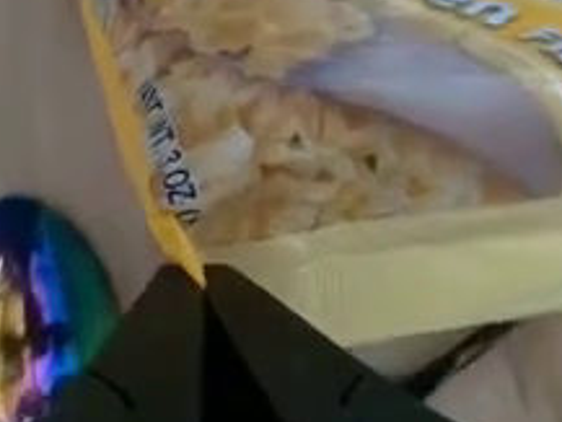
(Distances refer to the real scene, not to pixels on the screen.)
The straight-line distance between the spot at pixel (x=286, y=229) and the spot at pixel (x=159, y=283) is 2 centimetres.
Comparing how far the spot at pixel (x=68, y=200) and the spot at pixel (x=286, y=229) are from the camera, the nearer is the spot at pixel (x=286, y=229).
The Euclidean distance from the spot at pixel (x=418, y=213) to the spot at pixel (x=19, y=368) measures 8 centimetres.
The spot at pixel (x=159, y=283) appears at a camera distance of 10 centimetres.
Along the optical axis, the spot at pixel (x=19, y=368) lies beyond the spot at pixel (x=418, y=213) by 4 centimetres.
